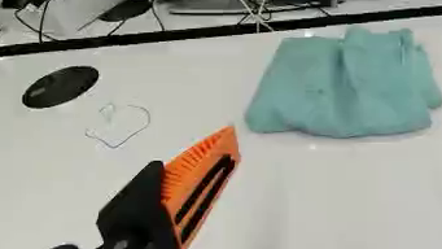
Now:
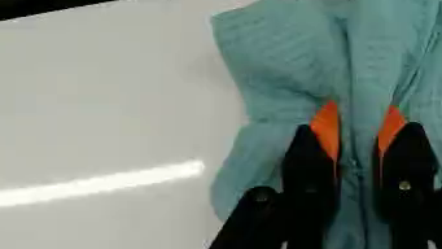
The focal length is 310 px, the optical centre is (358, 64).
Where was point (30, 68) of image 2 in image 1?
[185, 59]
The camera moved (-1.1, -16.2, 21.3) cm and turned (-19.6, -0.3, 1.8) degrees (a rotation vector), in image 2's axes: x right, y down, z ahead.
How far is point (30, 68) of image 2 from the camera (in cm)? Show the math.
Same point in image 1: (185, 59)
Lens distortion: too large to triangulate
Depth ≈ 23.7 cm
